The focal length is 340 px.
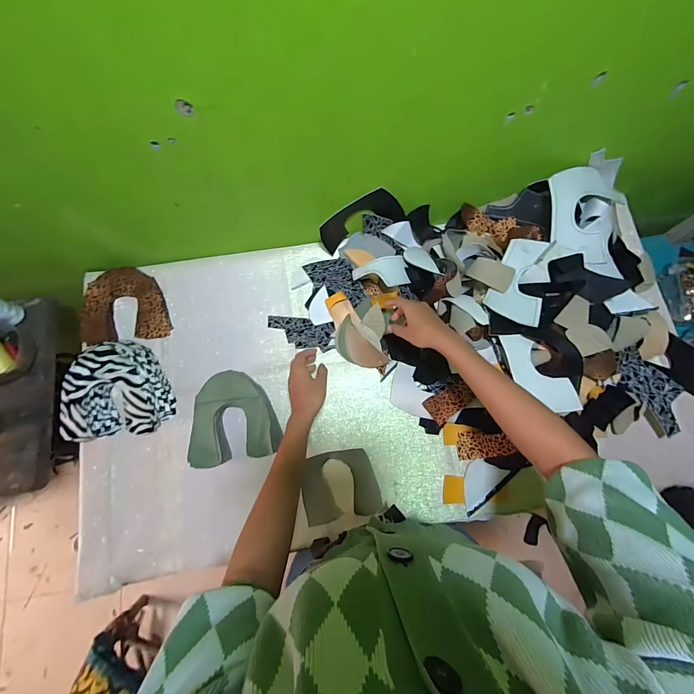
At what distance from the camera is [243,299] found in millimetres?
732

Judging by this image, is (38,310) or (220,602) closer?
(220,602)

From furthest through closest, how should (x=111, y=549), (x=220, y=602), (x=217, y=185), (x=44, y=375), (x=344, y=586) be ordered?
(x=44, y=375) → (x=111, y=549) → (x=217, y=185) → (x=220, y=602) → (x=344, y=586)

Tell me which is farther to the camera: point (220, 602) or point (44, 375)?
point (44, 375)

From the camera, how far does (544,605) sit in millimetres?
247

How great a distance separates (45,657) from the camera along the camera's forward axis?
1.174 metres

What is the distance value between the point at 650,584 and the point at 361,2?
727mm

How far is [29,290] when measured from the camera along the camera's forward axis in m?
0.830

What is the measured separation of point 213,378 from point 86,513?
0.325 m

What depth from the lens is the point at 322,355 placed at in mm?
695

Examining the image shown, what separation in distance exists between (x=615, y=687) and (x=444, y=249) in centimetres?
63.5

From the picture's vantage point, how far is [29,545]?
4.073 ft

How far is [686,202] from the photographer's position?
2.849 feet

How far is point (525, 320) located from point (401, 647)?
1.658 ft

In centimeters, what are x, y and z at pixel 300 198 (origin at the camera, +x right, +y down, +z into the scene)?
(-8.6, -27.3, 62.8)

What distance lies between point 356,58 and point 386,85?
61 millimetres

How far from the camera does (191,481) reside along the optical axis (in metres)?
0.642

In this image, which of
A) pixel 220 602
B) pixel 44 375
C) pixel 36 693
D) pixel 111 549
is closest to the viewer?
pixel 220 602

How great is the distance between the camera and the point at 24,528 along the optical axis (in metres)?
1.275

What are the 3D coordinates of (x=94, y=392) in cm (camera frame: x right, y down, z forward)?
(-46.7, 8.5, 63.8)

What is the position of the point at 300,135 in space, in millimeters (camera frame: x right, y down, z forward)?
(-78, -358, 578)

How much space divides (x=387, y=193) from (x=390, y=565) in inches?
23.08

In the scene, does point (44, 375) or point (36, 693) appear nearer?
point (44, 375)
